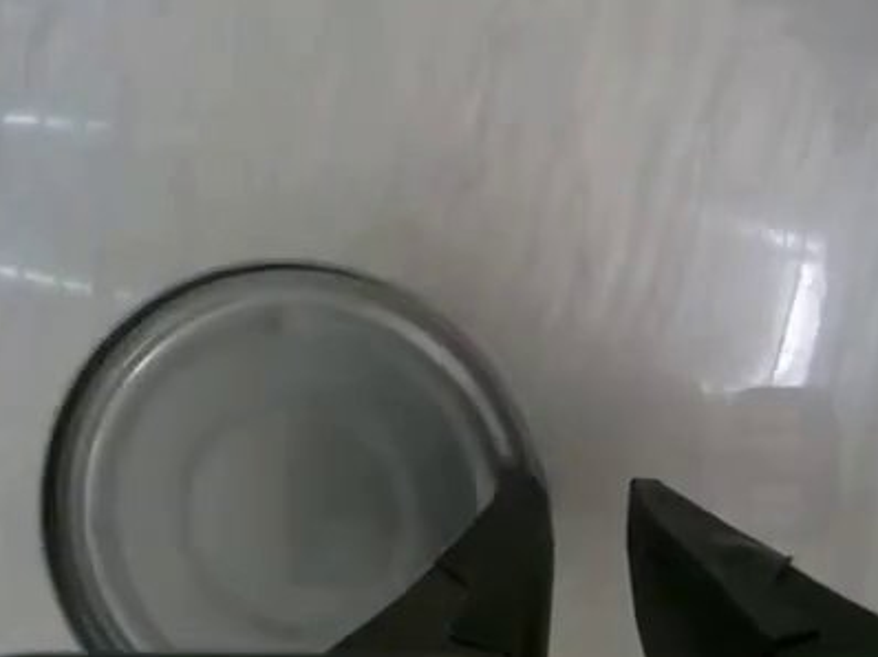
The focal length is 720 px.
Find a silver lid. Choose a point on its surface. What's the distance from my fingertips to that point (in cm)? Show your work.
Where the fingertips would meet: at (590, 504), depth ≈ 10.9 cm
Silver lid: at (287, 435), depth ≈ 14.0 cm
Forward = object depth − fingertip depth = 14.0 − 10.9 = 3.1 cm
Right of the fingertips ≈ -5.6 cm
Down from the fingertips ≈ -0.8 cm
Straight-line distance = √(forward² + right² + down²) = √(3.1² + (-5.6)² + (-0.8)²) = 6.5 cm
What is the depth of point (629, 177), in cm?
14.2
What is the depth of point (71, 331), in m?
0.153
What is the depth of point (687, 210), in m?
0.142
